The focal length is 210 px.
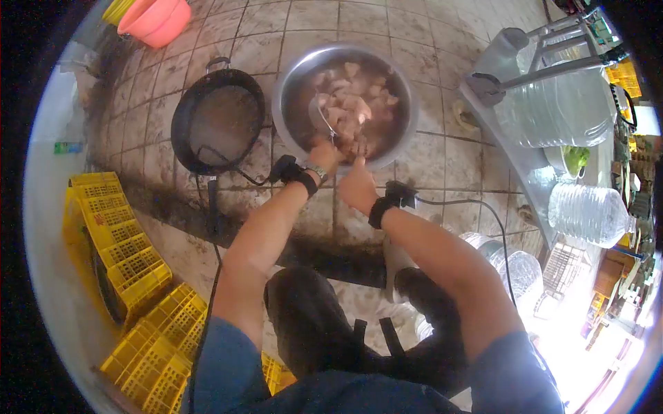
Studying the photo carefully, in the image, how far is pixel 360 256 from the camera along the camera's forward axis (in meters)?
0.72

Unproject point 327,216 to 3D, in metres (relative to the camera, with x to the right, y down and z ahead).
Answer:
(-0.064, 0.030, 0.689)

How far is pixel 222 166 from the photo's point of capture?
56.7 centimetres

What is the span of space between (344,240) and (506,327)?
0.56 meters

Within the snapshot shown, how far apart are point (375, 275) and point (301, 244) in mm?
283

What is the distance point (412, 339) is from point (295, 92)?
1041 mm

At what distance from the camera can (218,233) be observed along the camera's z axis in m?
0.62

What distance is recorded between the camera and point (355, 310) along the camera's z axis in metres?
0.71

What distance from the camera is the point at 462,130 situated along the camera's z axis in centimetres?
72.1

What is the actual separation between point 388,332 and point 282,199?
0.41 meters

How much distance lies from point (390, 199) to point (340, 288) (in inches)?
18.16

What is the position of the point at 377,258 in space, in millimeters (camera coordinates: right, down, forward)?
(107, 177, 727)

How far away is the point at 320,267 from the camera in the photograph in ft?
2.28

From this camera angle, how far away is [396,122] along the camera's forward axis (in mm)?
639

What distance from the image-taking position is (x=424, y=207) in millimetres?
735

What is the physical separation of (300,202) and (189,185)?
0.53 meters

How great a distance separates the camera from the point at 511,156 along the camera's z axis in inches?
20.84

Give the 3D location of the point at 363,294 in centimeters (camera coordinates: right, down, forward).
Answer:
(6.0, 31.1, 71.7)
